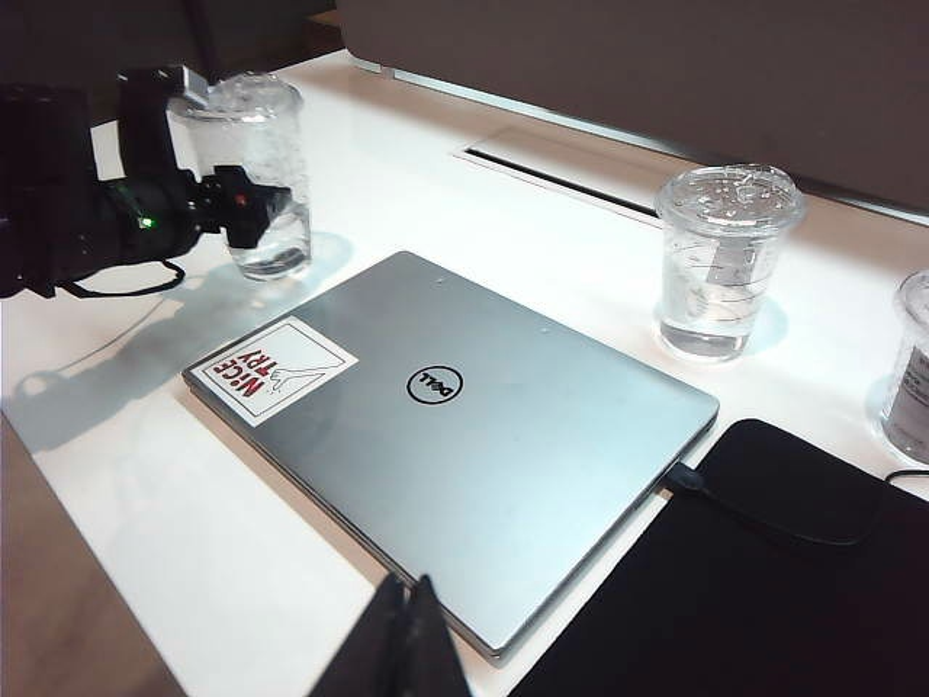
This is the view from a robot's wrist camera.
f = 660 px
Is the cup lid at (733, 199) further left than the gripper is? No
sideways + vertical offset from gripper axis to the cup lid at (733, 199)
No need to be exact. Right: 18 centimetres / down: 7 centimetres
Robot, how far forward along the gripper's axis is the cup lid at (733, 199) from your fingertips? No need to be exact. About 37 centimetres
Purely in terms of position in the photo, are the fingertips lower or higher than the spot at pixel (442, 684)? Higher
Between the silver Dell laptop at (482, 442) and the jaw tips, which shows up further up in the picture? The silver Dell laptop at (482, 442)
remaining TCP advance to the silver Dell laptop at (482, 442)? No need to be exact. About 27 centimetres
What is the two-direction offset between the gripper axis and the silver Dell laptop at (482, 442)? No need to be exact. Right: 1 centimetre, down: 19 centimetres
